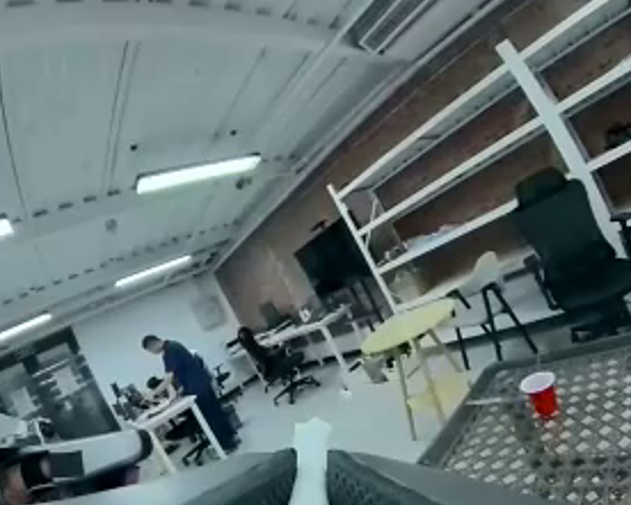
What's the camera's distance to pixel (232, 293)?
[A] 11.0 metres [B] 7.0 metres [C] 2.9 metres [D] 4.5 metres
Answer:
B
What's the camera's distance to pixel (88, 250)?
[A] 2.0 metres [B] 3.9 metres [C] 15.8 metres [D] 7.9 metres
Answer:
B
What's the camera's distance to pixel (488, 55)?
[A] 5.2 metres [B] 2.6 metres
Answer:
B
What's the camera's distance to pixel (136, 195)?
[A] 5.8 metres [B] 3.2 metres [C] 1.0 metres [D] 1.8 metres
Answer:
B
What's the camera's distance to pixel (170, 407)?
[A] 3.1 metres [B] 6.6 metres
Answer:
A
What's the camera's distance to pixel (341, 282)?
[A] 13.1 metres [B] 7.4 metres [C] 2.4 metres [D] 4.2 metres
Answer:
D
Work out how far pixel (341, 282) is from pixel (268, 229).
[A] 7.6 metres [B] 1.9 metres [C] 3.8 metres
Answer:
B
